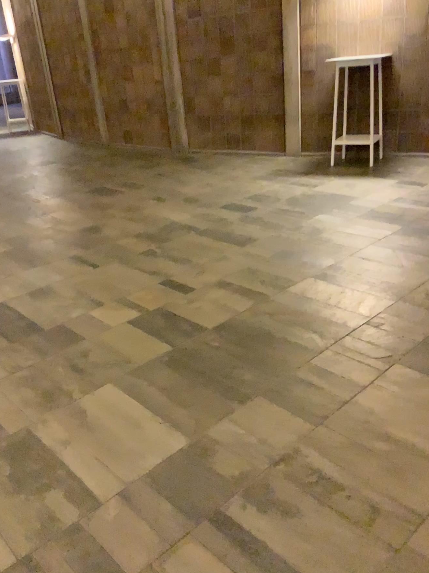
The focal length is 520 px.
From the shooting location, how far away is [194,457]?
1.93m

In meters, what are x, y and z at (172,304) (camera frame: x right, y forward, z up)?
(-0.25, 3.14, -0.11)

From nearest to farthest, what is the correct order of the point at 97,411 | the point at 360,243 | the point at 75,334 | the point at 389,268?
the point at 97,411 < the point at 75,334 < the point at 389,268 < the point at 360,243

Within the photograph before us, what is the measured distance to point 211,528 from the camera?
5.39 ft

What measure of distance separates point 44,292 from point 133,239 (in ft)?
3.55

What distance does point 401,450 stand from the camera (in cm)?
187

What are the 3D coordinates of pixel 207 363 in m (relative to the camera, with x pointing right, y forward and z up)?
(-0.04, 2.52, -0.37)

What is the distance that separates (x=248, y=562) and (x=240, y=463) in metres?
0.40

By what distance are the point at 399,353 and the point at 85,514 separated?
1.55 m

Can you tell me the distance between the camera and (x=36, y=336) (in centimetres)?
292

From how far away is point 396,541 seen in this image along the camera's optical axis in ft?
5.07

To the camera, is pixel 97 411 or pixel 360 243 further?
pixel 360 243

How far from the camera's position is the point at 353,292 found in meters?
3.08

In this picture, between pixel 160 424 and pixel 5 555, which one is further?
pixel 160 424

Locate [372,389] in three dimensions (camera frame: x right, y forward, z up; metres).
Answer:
(0.67, 2.22, -0.44)

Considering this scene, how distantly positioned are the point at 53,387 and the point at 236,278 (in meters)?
1.44

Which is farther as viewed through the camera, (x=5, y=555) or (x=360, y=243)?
(x=360, y=243)

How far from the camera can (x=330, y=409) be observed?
212cm

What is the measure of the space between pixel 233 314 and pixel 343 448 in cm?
119

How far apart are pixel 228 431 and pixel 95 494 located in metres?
0.55

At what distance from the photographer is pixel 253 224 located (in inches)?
176

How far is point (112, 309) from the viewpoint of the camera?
10.3 feet

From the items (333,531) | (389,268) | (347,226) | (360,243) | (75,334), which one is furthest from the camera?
(347,226)
